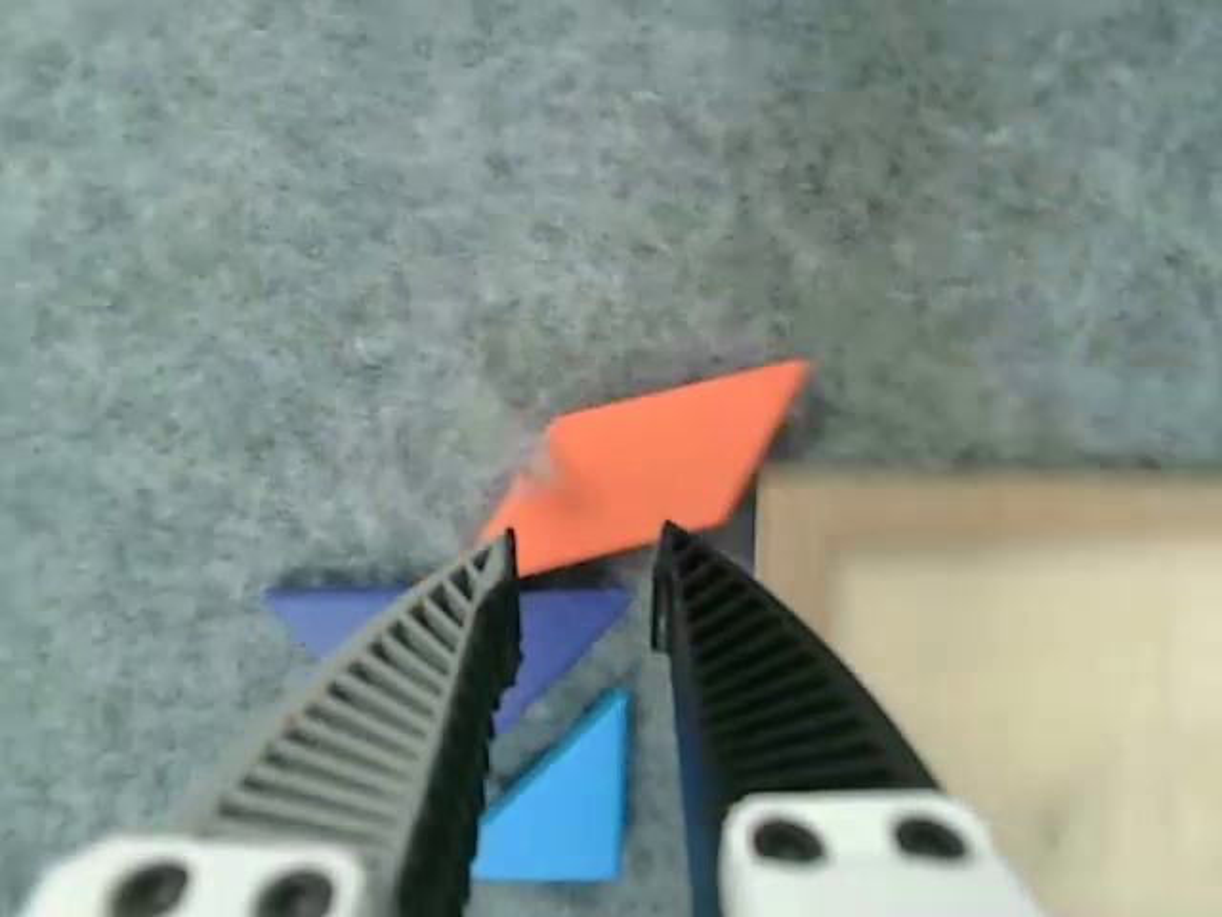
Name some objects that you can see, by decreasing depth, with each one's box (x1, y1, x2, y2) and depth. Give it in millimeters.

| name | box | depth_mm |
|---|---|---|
| wooden tray | [756, 470, 1222, 917] | 170 |
| purple triangle piece | [265, 586, 632, 732] | 158 |
| blue triangle piece | [495, 588, 632, 732] | 158 |
| blue triangle piece | [472, 690, 628, 883] | 154 |
| blue triangle piece | [265, 585, 411, 659] | 151 |

